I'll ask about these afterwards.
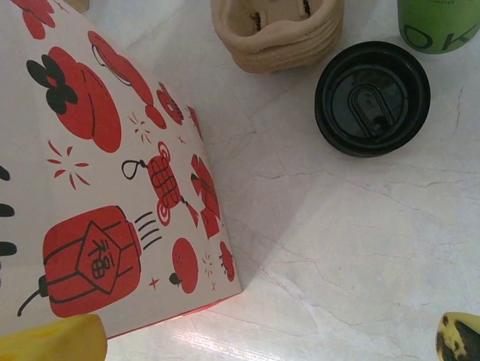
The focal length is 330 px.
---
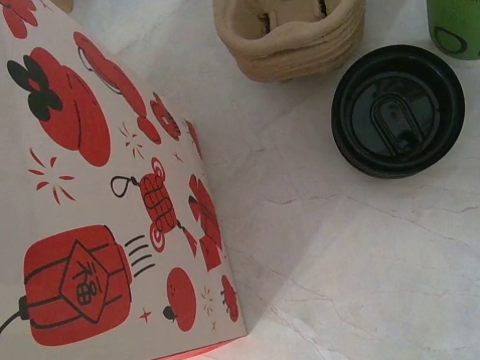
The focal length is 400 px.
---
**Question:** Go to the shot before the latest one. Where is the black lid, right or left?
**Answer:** right

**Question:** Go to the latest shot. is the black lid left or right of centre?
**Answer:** right

